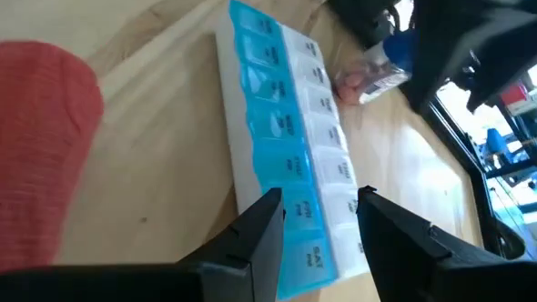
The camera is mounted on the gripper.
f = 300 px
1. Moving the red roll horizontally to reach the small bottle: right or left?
right
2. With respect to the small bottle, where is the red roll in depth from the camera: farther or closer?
closer
